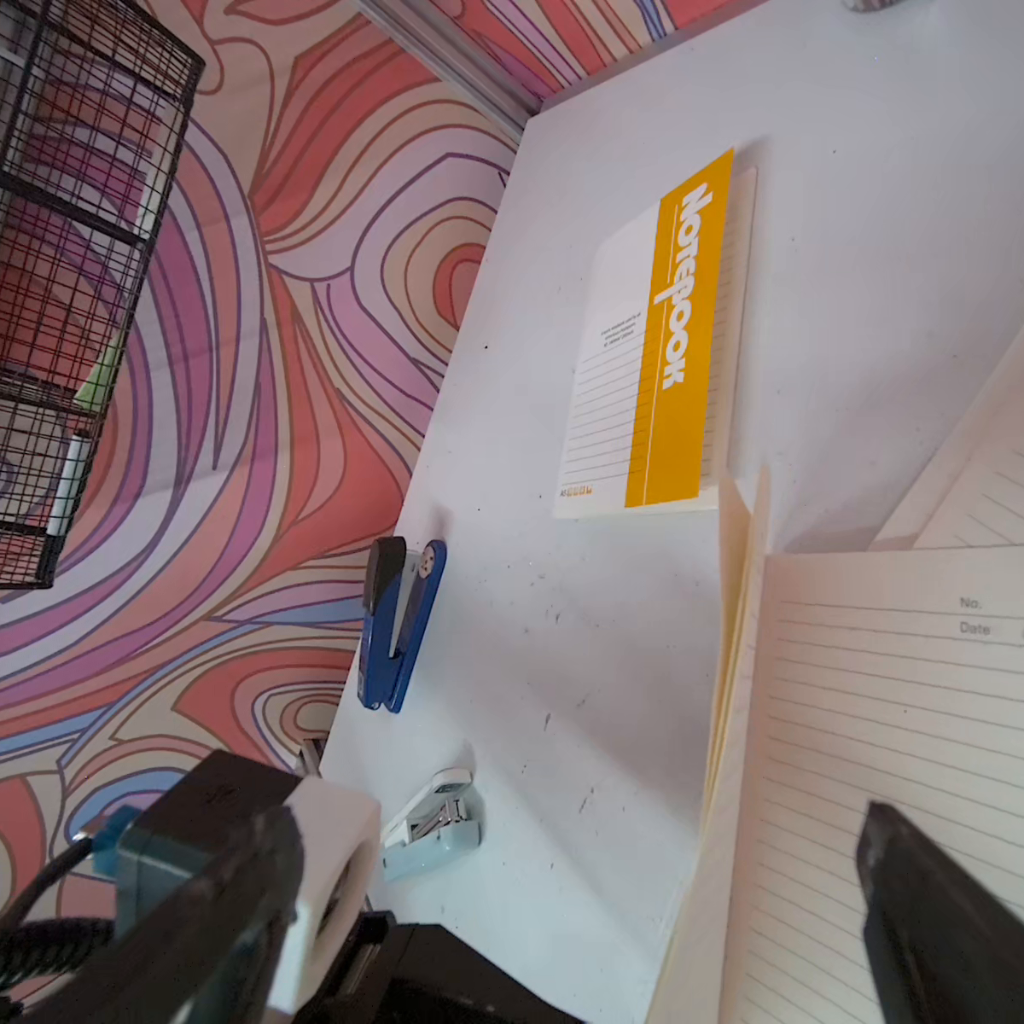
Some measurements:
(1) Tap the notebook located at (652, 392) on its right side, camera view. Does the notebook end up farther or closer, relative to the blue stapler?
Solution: Closer
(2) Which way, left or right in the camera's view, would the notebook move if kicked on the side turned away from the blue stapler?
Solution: Left
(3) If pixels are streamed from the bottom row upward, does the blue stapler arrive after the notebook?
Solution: No
